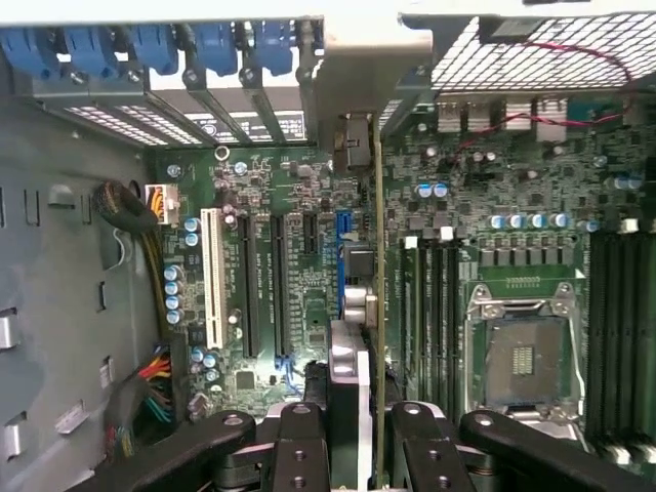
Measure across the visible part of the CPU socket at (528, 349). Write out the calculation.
True size ≈ 7.3 cm
Edge pixels: (464, 349), (577, 349)
Size in pixels = 577 − 464 = 113 px
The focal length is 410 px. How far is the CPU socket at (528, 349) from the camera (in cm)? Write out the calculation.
Depth = focal length × true size ÷ size in pixels = 410 × 7.3 ÷ 113 = 26.5 cm
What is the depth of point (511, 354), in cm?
26.1
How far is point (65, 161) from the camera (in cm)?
17.2
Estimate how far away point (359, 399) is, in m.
0.11
